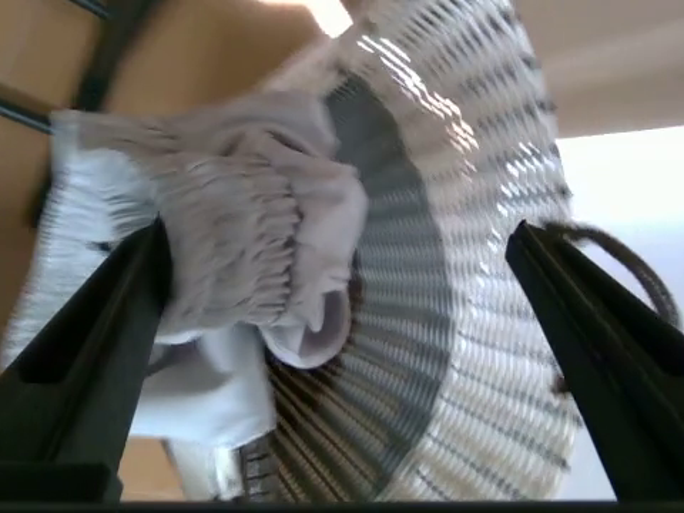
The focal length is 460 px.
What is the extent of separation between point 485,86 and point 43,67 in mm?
471

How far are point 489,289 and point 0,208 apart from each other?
0.532 m

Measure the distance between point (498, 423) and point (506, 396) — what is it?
0.027 m

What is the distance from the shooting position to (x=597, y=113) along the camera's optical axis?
0.686 m

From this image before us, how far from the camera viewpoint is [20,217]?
506 millimetres

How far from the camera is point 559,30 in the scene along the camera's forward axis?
0.571m

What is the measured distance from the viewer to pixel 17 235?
508mm

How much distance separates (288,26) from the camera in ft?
2.153

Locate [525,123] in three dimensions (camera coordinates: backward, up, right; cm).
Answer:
(-39.1, 10.9, 15.0)

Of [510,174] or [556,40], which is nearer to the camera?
[510,174]

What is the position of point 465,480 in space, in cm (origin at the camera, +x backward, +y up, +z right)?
(-43.8, -21.0, 11.5)

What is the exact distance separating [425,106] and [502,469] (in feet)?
1.104

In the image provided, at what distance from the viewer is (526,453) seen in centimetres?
41.4

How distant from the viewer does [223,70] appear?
615 mm

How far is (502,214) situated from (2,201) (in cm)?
53.2

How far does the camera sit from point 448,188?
0.462m

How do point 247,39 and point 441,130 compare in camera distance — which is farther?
point 247,39

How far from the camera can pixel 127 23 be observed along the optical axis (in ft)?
1.759

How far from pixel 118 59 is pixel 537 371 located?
1.855 feet

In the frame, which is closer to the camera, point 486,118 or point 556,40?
point 486,118

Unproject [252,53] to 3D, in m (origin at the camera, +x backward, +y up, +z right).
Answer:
(-0.637, 0.282, -0.124)
